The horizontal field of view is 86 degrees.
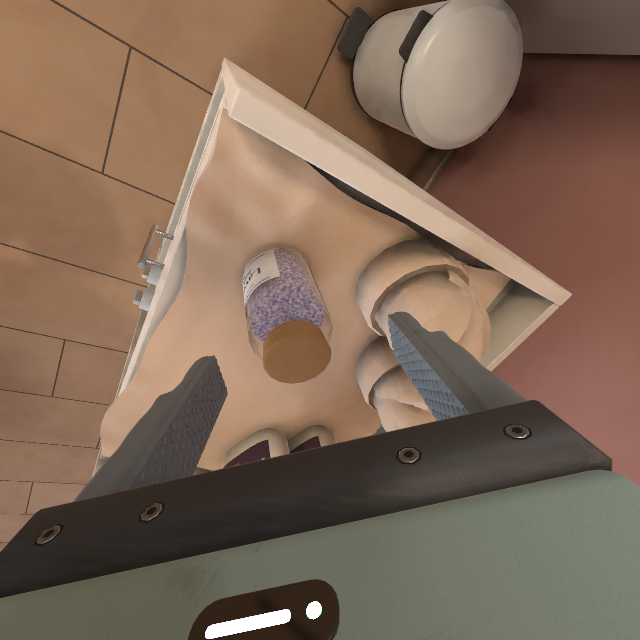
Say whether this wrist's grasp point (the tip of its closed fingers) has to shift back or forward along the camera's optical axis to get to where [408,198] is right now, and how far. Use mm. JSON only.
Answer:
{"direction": "forward", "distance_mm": 88}

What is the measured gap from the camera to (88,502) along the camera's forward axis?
73 mm

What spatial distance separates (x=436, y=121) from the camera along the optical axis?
2.153ft

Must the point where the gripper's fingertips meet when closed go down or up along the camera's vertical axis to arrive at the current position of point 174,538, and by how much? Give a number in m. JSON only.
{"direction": "down", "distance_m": 0.019}

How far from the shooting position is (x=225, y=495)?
66mm

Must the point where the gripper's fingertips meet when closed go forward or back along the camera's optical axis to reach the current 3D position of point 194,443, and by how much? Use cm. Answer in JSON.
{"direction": "back", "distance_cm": 5.0}

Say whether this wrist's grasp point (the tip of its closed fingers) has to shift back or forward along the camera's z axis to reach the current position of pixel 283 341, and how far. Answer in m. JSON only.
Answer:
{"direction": "forward", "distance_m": 0.053}

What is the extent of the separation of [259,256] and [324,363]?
0.120 m

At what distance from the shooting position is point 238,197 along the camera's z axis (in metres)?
0.290

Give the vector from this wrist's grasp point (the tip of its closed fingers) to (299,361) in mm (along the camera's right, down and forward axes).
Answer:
(-7, 12, 68)

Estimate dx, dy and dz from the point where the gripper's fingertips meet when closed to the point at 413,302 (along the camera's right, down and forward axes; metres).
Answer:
(0.087, -0.034, 0.107)

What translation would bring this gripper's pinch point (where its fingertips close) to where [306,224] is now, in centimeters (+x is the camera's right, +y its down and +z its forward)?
(-0.5, -10.7, 13.2)

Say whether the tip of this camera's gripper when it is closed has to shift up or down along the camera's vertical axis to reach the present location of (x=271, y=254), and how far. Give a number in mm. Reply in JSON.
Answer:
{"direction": "up", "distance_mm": 78}

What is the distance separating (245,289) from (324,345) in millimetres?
98

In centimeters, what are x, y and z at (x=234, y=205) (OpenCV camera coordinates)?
(-7.3, -9.8, 29.4)

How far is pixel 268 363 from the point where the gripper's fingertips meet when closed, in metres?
0.070

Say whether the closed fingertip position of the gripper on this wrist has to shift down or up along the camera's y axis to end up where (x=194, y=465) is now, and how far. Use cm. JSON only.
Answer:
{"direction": "down", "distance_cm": 3.7}

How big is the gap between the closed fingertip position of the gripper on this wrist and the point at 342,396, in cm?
32.0

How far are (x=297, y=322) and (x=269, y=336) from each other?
23mm

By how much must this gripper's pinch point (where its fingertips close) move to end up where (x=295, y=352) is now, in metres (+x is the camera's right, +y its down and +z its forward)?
(-0.010, 0.004, 0.062)
